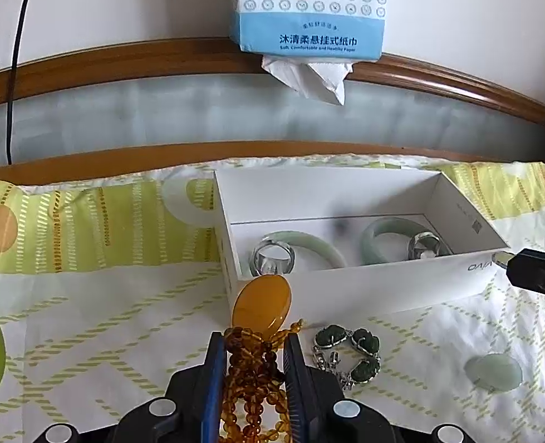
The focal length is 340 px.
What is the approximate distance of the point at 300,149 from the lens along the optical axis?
14.19 inches

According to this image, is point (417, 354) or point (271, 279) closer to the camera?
point (271, 279)

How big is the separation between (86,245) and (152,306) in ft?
0.24

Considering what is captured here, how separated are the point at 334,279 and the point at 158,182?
0.16m

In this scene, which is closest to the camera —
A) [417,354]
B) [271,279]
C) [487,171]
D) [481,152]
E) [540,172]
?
[271,279]

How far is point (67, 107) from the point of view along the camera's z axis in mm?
341

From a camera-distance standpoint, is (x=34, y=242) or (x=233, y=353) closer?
(x=233, y=353)

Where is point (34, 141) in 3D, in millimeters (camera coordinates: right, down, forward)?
(-296, -110, 348)

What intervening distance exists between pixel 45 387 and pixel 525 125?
2.512 ft

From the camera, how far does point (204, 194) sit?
254mm

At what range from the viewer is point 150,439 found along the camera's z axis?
0.06 meters

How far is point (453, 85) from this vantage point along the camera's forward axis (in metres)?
0.41

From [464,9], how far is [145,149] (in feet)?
1.56

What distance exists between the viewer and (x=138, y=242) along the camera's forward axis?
214 mm

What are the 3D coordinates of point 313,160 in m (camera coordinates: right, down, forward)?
(0.038, -0.057, 0.317)

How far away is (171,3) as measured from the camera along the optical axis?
31.6cm

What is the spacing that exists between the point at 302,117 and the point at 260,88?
0.07 meters

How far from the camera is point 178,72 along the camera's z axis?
33.4 centimetres

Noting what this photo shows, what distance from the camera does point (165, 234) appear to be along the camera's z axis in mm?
221

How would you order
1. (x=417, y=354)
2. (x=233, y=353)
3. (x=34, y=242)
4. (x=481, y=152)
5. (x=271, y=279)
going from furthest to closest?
(x=481, y=152), (x=34, y=242), (x=417, y=354), (x=271, y=279), (x=233, y=353)

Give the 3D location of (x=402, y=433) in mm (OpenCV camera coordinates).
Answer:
(33, 50, 67)

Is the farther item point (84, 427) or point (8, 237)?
point (8, 237)

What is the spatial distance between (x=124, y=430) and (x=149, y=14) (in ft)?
1.30
